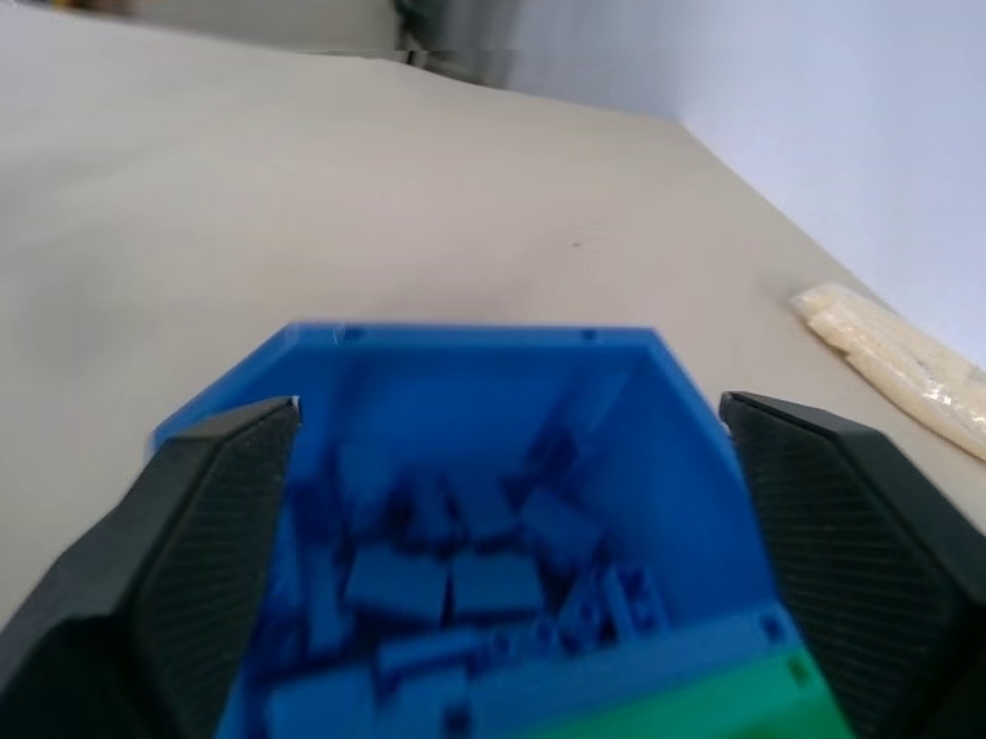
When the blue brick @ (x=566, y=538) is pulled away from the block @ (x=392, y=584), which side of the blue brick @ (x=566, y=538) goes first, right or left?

right

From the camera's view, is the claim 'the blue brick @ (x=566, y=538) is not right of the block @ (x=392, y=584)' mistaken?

yes

